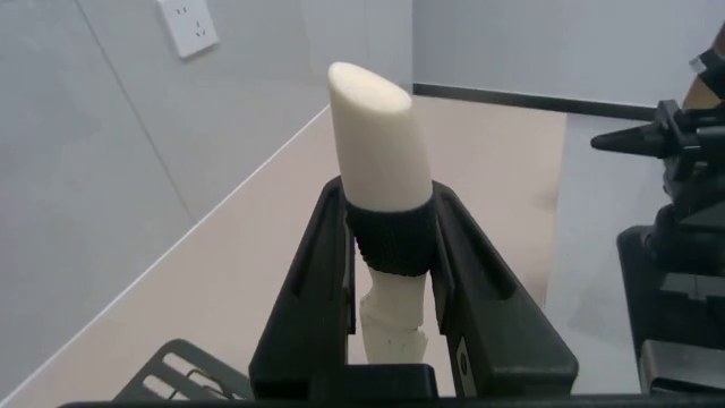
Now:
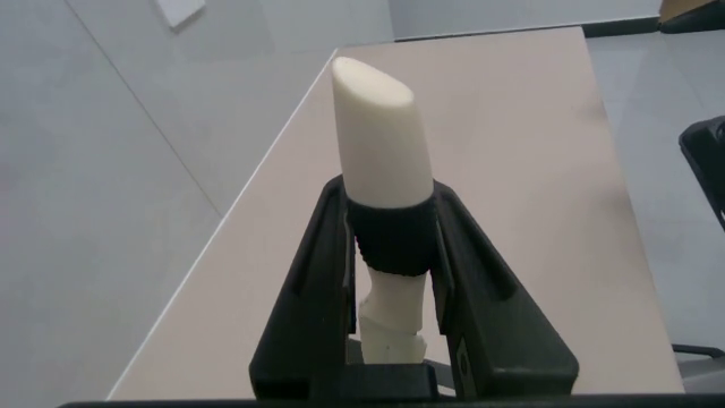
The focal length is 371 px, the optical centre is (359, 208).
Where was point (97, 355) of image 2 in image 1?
[49, 321]
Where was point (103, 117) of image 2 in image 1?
[102, 124]
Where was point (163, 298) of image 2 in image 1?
[122, 284]
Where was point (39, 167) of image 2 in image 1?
[36, 157]
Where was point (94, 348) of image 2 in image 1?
[47, 314]
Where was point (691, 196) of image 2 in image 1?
hidden
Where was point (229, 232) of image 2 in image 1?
[197, 238]
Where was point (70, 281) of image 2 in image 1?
[40, 254]
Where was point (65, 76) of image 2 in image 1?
[76, 88]
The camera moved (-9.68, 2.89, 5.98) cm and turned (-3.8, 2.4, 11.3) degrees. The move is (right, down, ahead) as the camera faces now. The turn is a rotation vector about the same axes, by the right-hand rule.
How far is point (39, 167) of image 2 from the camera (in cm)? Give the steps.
Same point in image 1: (36, 157)
Lens distortion: small
With the camera's turn undone = (36, 157) rotated by (3.8, -2.4, -11.3) degrees = (-1, 198)
Shift in x = -1 - 39 = -40 px
Pixels from centre = -1 - 359 = -360 px
Depth = (focal length * move right - pixels from centre * move ahead) / shift = (371 * (-9.68) - (-360) * 5.98) / (-40) = (-3591.28 - (-2152.8)) / (-40) = -1438.48 / (-40) = 36.0 cm
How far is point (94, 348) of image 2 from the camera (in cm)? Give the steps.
Same point in image 1: (47, 314)
Lens distortion: small
With the camera's turn undone = (47, 314) rotated by (3.8, -2.4, -11.3) degrees = (52, 352)
Shift in x = 52 - 94 = -42 px
Pixels from centre = 52 - 359 = -307 px
Depth = (focal length * move right - pixels from centre * move ahead) / shift = (371 * (-9.68) - (-307) * 5.98) / (-42) = (-3591.28 - (-1835.86)) / (-42) = -1755.42 / (-42) = 41.8 cm
